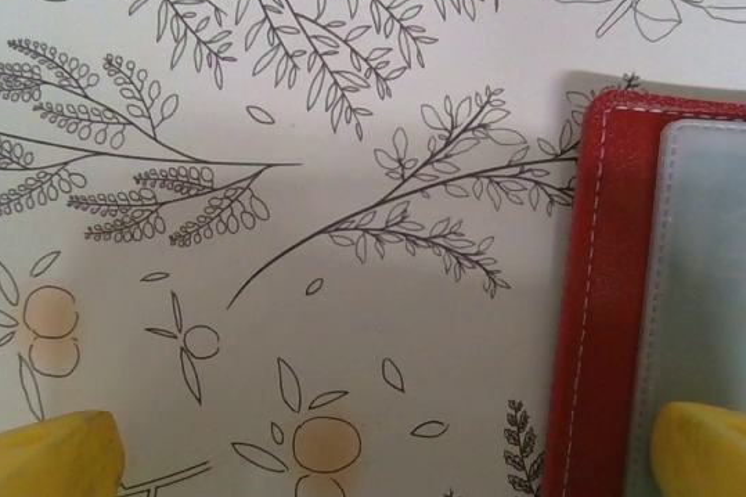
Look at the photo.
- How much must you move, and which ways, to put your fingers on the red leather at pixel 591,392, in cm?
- right 3.6 cm, up 0.5 cm, forward 0.4 cm
